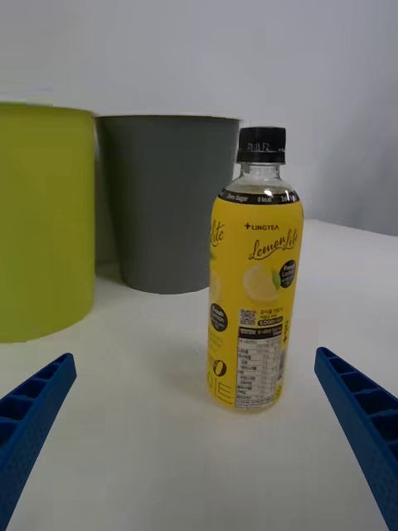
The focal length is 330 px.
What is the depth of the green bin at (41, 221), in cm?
33.3
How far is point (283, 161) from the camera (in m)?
0.205
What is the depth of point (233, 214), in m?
0.204
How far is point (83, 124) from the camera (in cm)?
32.4
